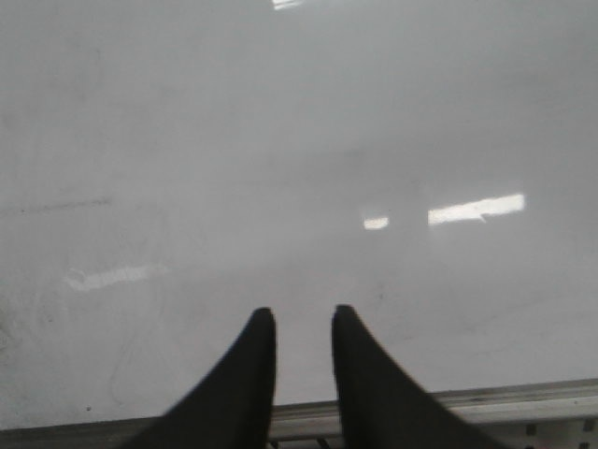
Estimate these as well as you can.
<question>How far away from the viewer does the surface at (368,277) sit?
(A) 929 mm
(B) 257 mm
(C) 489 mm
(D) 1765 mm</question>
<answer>B</answer>
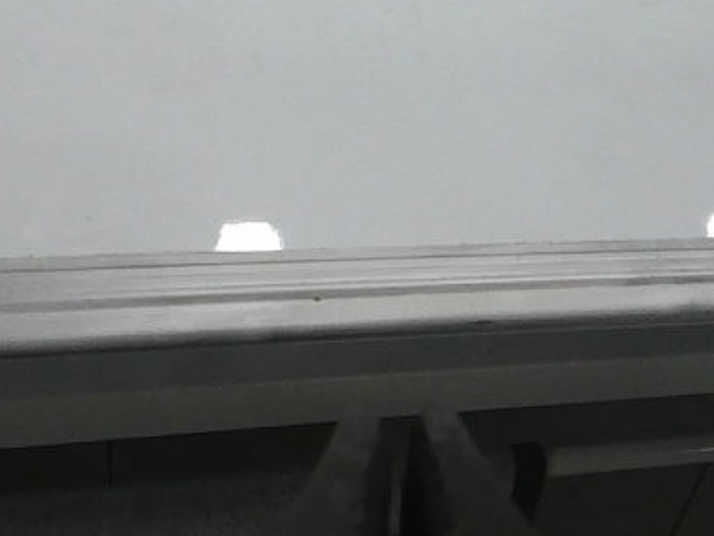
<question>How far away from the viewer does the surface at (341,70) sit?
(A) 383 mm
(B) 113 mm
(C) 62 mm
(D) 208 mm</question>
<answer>D</answer>
